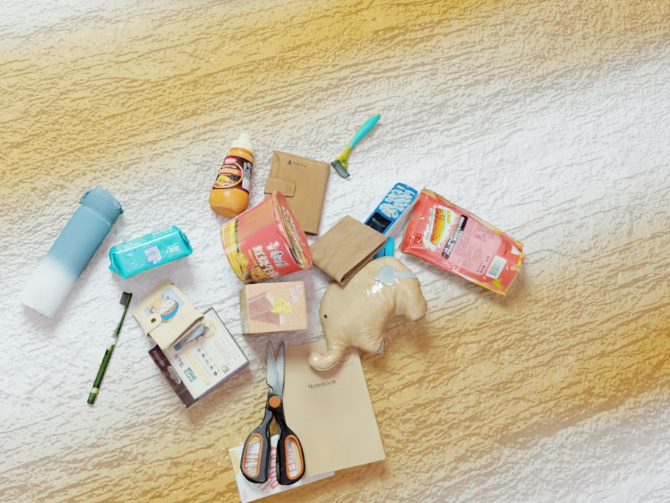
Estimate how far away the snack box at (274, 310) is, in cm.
109.5
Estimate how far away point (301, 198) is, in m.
1.152
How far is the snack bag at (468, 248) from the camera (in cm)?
118.5
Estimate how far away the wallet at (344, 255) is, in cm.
114.0
